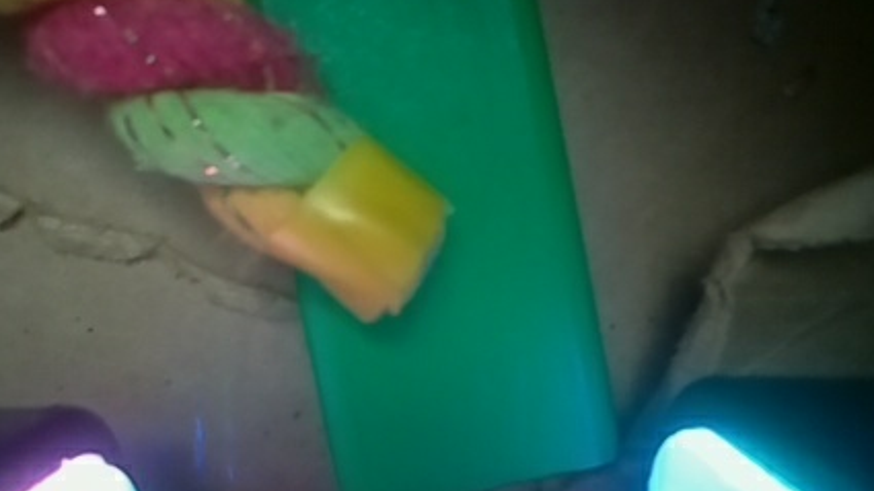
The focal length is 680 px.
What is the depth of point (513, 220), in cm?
6.5
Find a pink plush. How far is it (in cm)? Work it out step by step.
Location: (122, 42)
Endpoints: (27, 43), (293, 43)
Size in the image = 293 - 27 = 266 px
Actual size: about 2.1 cm
Depth = focal length * actual size / size in the image = 680 * 2.1 / 266 = 5.4 cm
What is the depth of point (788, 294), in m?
0.075
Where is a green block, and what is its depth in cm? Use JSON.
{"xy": [465, 395], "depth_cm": 6.5}
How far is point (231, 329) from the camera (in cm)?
8.2
